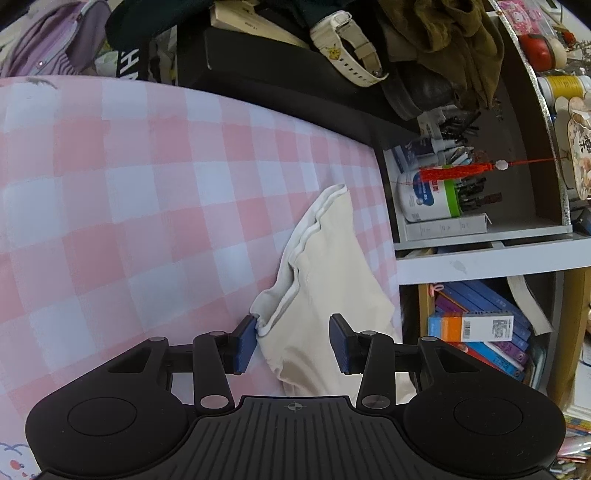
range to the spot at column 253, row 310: 155 millimeters.
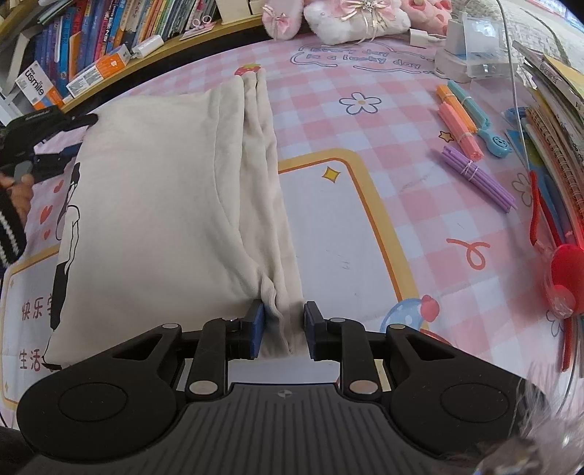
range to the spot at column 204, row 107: 236 millimeters.
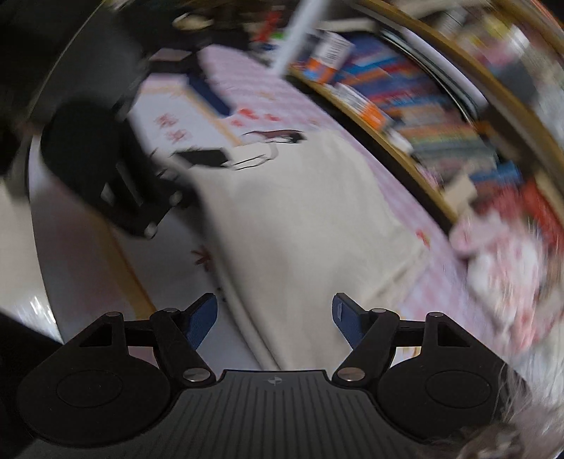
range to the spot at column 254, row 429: 40 millimeters.
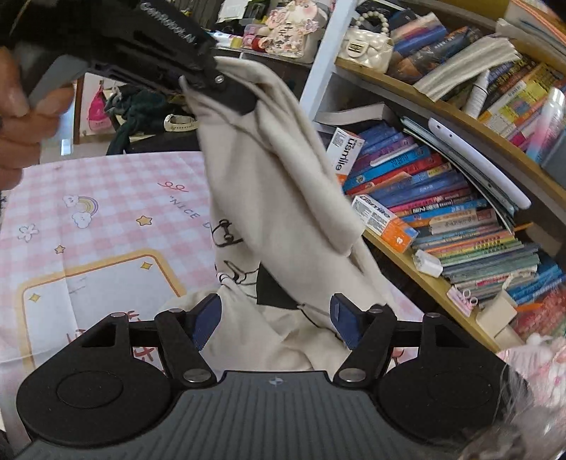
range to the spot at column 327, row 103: 562 millimeters.
